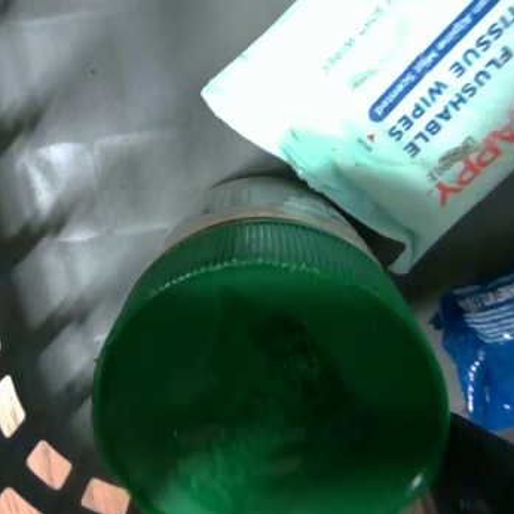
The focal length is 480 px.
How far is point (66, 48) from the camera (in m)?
0.150
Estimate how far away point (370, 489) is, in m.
0.090
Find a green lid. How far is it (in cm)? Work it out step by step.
Position in the image: (272, 413)
Edges: (95, 377), (441, 377)
Span in pixels = 441 - 95 = 346 px
Physical span ≈ 6.0 cm
Depth = focal length · physical span / span in pixels = 480 · 6.0 / 346 = 8.3 cm
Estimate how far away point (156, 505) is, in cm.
9.6
